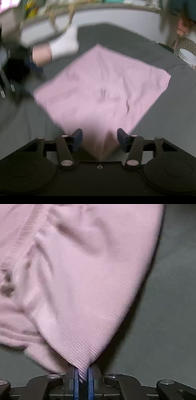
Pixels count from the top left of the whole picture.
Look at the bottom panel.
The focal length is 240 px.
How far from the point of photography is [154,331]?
17.8cm

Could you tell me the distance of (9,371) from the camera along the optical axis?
0.22m

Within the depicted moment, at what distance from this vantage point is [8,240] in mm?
284

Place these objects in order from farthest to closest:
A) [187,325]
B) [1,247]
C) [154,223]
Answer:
[1,247] → [154,223] → [187,325]

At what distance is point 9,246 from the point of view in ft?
0.91

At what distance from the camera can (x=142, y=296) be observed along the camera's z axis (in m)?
0.19

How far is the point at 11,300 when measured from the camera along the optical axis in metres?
0.23

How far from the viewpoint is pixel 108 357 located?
0.18m

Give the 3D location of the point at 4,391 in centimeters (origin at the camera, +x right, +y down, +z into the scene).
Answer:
(-3.5, 3.4, 8.3)

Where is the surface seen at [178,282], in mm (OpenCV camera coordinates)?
(63, -16, 186)

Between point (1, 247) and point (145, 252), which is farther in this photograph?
point (1, 247)

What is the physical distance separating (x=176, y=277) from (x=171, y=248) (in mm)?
28

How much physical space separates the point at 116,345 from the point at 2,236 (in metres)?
0.21

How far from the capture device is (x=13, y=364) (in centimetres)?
22.1

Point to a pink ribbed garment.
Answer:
(70, 237)

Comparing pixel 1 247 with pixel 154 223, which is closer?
pixel 154 223

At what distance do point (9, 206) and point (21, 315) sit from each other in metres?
0.20

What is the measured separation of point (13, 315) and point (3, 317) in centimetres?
1.4
